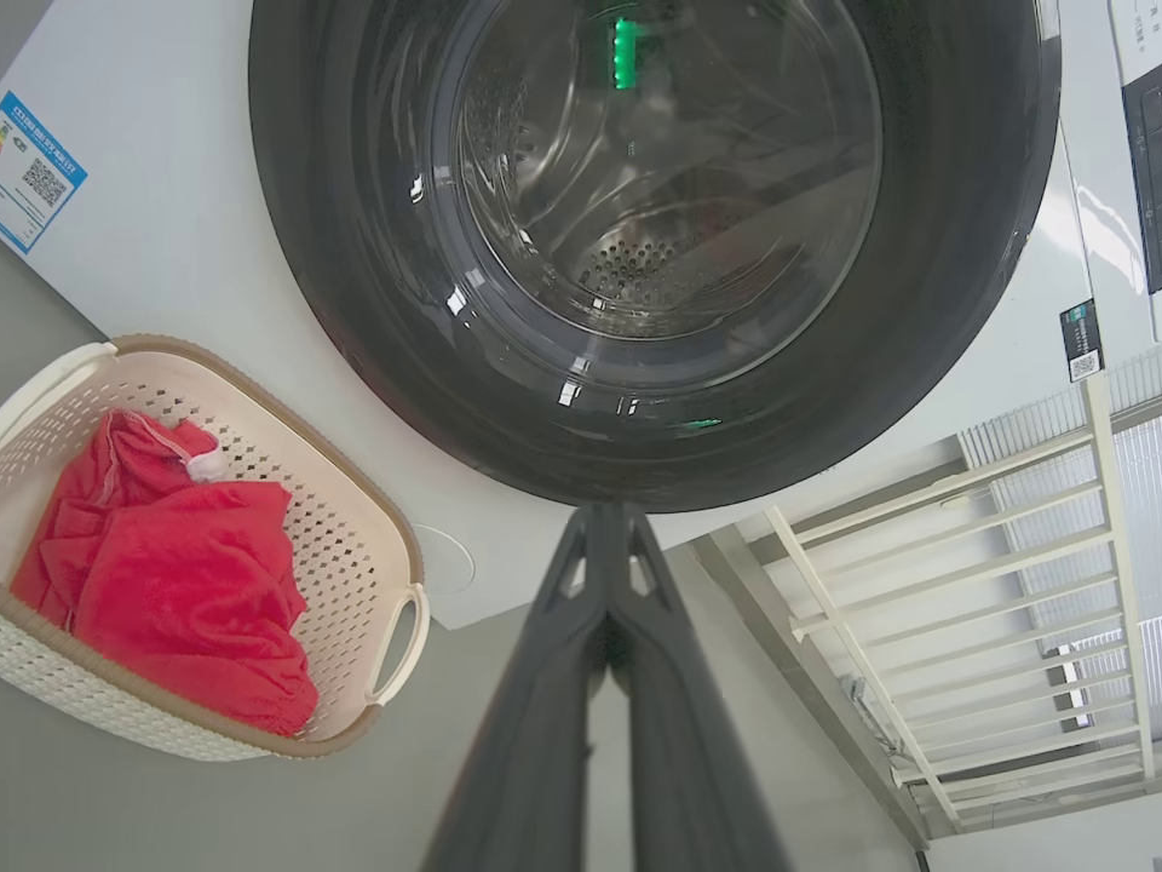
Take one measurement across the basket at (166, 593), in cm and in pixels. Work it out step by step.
Actual size ≈ 23.4 cm
Opposite edges: (82, 720), (288, 411)
Size in the image = sqrt((288 - 82)^2 + (720 - 411)^2) = 371 px
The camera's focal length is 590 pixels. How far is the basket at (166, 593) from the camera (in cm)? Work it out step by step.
Depth = focal length * actual size / size in the image = 590 * 23.4 / 371 = 37.2 cm
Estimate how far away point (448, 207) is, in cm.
42.7
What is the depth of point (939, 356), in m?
0.392
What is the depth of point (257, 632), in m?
0.403
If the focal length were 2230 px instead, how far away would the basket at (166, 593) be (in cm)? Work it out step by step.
Depth = focal length * actual size / size in the image = 2230 * 23.4 / 371 = 140.7 cm
